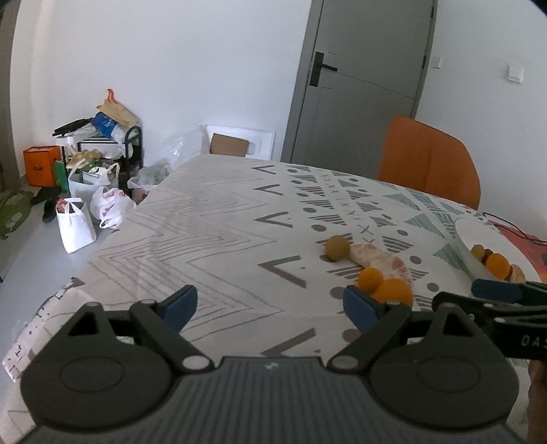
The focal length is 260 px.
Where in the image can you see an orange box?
(41, 166)

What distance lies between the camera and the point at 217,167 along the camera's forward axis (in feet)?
1.383

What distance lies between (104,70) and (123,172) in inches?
31.85

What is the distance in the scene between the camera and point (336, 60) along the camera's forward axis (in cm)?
130.7

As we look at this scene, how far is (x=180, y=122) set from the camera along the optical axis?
59.67 inches

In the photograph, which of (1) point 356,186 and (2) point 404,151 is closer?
(1) point 356,186

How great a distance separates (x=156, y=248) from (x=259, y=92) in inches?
58.80

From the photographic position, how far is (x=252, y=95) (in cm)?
144.5

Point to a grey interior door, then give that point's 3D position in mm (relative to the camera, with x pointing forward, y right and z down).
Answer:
(362, 82), at (1379, 592, -947)

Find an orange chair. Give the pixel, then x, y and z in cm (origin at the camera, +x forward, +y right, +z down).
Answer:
(431, 161), at (74.2, 55.8, -23.6)

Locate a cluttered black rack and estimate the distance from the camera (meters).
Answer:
(103, 143), 1.366 meters

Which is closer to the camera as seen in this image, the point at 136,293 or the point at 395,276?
the point at 136,293

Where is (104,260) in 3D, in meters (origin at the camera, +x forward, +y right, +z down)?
(0.198, -0.154, 0.029)

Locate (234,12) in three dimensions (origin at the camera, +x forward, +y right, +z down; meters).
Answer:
(1.134, -0.231, -1.336)

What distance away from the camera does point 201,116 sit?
4.944ft

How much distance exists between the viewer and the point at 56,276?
97.4 centimetres

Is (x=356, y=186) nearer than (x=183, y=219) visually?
No

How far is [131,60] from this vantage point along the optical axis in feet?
4.094

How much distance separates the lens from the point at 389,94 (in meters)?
1.412

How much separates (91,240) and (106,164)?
19.43 inches

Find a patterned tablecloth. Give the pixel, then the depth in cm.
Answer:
(212, 239), 25.1 cm

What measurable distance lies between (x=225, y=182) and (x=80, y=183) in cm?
137.2
